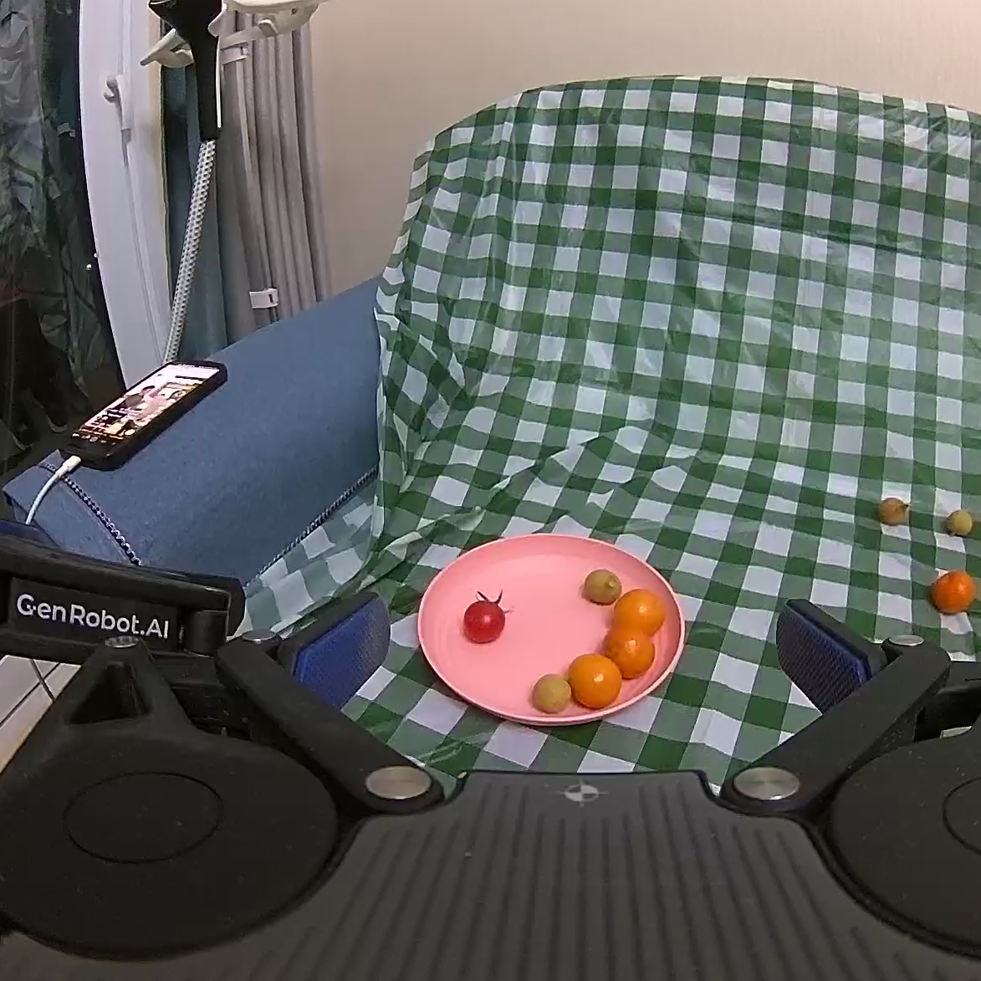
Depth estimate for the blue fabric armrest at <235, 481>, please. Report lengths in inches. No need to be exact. 17 inches.
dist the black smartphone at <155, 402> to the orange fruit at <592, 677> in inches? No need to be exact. 16 inches.
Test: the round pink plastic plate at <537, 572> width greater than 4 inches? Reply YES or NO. YES.
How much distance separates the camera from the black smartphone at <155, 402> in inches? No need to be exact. 16 inches.
